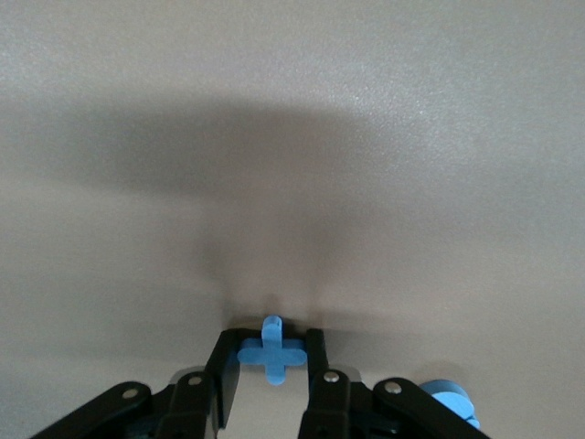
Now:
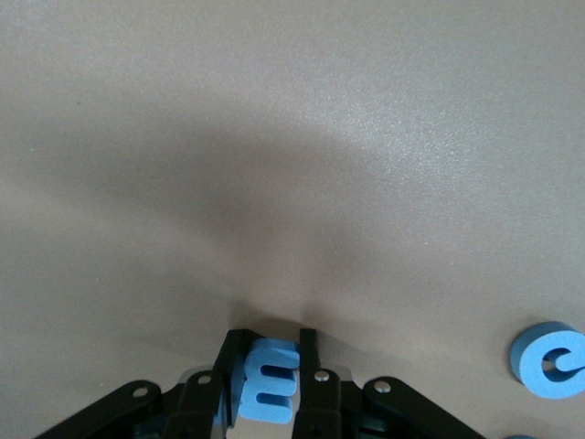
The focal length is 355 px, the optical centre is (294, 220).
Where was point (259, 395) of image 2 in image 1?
out of view
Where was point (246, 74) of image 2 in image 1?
[82, 237]
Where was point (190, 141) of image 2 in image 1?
[56, 301]
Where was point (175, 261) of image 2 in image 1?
[78, 398]
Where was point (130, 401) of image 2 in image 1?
on the gripper
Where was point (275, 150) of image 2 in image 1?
[130, 293]
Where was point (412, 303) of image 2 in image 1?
[296, 392]
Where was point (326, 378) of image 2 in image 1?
on the gripper
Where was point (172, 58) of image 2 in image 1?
[14, 238]
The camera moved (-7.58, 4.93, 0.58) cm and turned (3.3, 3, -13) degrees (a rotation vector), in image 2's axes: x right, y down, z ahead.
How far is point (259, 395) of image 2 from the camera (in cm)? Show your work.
In image 1: out of view, so can't triangulate
Estimated depth ≈ 14.9 cm
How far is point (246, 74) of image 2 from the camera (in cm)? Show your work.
In image 1: (82, 237)
Lens distortion: small
Without the rotation = (82, 237) rotated by (-3.3, -3, 13) degrees = (55, 206)
Parallax in x = 55 - 246 = -191 px
Pixels from centre = 55 - 294 = -239 px
Depth = (focal length · move right - pixels from centre · move ahead) / parallax = (355 · (-7.58) - (-239) · 0.58) / (-191) = (-2690.9 - (-138.62)) / (-191) = -2552.28 / (-191) = 13.4 cm
